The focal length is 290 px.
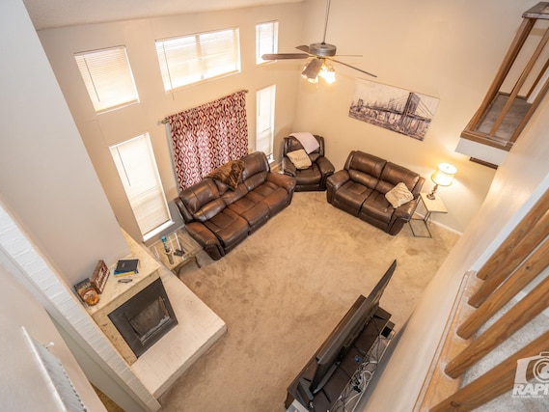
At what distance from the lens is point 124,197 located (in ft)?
14.5

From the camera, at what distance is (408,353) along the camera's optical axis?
83.3 inches

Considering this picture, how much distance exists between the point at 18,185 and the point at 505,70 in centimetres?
438

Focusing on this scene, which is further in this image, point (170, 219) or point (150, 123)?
point (170, 219)

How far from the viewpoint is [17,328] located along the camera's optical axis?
93 centimetres

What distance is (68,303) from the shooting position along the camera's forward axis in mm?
1797

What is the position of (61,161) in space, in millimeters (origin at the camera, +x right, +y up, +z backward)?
(-1587, 331, -2122)

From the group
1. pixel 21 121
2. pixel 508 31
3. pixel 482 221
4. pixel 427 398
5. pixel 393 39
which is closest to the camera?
pixel 427 398

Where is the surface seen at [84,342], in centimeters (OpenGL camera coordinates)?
(-135, -97, -203)

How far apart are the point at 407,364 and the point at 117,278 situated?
2.67m

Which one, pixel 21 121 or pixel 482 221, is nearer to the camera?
pixel 21 121

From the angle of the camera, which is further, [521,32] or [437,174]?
[437,174]

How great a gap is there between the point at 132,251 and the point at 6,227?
1.81 metres

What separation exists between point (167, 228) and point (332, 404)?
3893 millimetres

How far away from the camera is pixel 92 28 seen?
3.31 metres

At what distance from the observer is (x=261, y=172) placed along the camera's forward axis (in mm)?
6156

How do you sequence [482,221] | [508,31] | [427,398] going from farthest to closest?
[508,31], [482,221], [427,398]

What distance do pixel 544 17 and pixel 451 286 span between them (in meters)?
2.43

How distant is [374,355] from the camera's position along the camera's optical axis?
309 cm

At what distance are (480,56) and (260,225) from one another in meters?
4.38

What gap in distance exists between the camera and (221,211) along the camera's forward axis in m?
5.36

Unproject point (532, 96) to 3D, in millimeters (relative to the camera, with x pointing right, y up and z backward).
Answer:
(3403, 1455, -3870)

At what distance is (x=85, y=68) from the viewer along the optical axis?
348cm
